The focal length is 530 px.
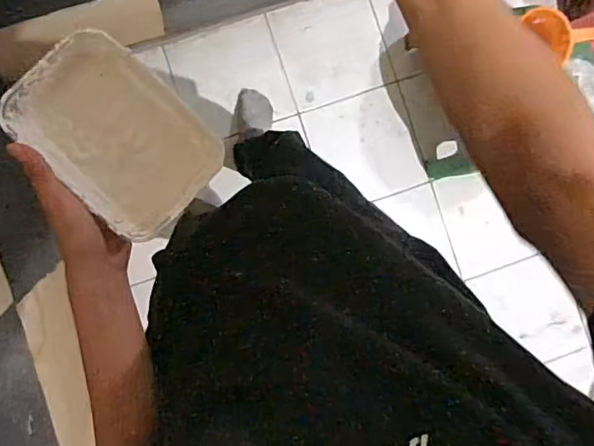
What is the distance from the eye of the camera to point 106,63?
1.438ft

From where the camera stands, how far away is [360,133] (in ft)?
5.011

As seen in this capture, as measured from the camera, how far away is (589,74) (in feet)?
4.007

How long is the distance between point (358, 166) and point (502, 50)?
1203mm

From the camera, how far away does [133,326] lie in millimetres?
467

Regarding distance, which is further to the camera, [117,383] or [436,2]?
[117,383]

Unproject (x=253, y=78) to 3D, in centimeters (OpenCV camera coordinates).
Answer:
(-12.8, -41.7, 148.2)

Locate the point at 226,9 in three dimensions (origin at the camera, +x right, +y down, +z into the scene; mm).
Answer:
(-196, -589, 1383)

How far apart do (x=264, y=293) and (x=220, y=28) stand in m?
1.069

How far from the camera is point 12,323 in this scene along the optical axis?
0.864 metres

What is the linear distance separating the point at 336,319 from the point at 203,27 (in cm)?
111.6

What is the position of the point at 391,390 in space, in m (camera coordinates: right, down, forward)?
(0.071, 0.128, 0.466)

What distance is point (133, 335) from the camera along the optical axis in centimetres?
46.5

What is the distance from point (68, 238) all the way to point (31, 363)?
58.8cm

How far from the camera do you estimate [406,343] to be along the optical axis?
1.592ft

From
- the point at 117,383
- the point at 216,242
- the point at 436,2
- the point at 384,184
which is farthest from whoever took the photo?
the point at 384,184

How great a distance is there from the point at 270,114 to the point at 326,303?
0.979 m

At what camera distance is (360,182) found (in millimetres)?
1594

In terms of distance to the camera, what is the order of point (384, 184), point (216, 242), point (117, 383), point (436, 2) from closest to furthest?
point (436, 2) → point (117, 383) → point (216, 242) → point (384, 184)

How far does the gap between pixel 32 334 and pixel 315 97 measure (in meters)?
0.962

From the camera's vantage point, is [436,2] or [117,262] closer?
[436,2]

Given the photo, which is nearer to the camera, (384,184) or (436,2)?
(436,2)

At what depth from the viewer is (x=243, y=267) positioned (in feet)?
1.869
